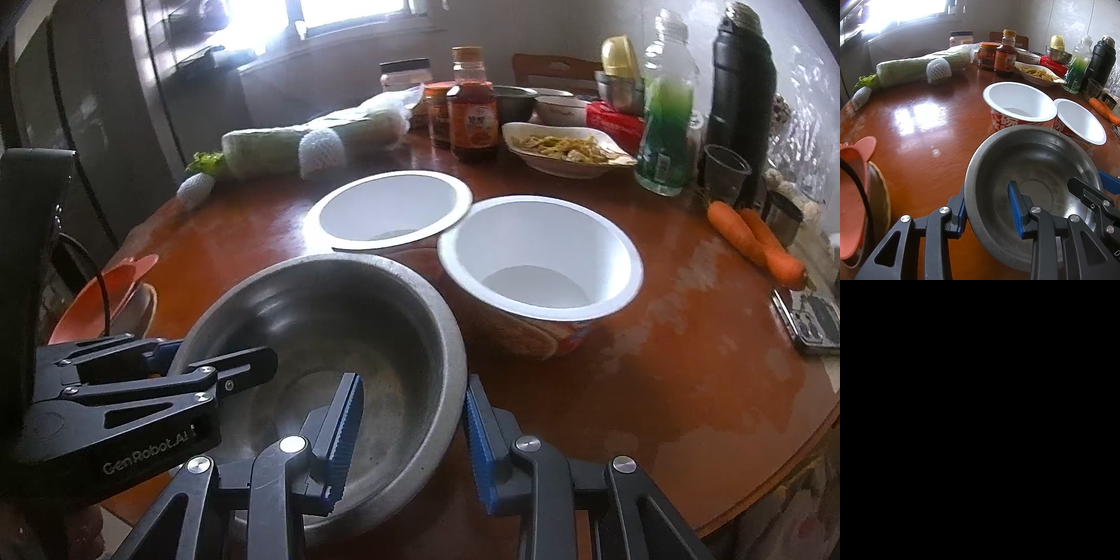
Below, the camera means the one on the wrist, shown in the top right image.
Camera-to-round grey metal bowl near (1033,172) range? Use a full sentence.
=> As far as I can tell, the round grey metal bowl near (1033,172) is 14.5 cm from the camera.
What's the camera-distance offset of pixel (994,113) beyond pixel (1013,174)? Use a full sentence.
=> From the viewpoint, pixel (994,113) is farther than pixel (1013,174) by approximately 3.6 cm.
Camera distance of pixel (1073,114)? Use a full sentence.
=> Pixel (1073,114) appears at a camera distance of 20.2 cm.
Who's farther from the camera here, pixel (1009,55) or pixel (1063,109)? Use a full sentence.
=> Comparing pixel (1009,55) with pixel (1063,109), the object at greater depth is pixel (1009,55).
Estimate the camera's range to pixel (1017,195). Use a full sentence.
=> As far as I can tell, pixel (1017,195) is 9.2 cm from the camera.
